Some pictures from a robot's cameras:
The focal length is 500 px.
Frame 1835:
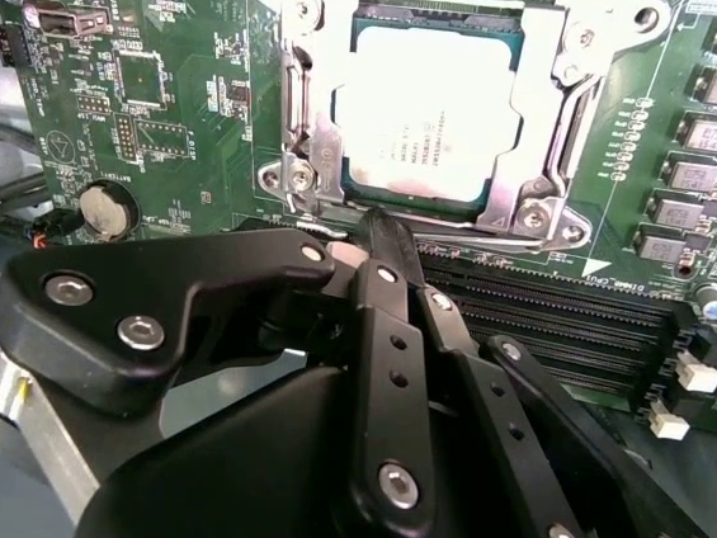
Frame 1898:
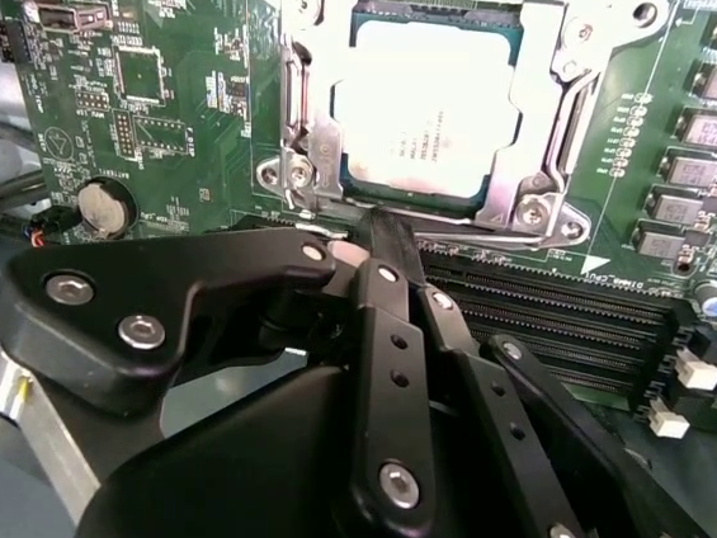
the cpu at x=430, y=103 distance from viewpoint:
13 cm
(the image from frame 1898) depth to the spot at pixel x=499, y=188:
14 cm
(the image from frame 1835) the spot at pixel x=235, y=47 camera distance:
15 cm
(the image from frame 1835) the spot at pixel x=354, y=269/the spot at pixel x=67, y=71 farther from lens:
the spot at pixel x=67, y=71
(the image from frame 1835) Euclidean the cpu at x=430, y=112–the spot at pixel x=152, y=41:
9 cm
